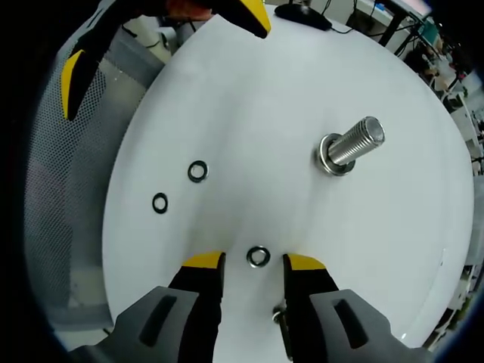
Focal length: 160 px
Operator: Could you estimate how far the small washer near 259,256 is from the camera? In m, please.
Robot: Depth: 0.123 m.
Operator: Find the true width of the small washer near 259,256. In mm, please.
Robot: Close to 19 mm.
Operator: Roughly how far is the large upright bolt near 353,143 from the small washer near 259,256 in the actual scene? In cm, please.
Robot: 11.0 cm or so.
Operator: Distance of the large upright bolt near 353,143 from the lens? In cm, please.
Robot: Estimated at 8.2 cm.
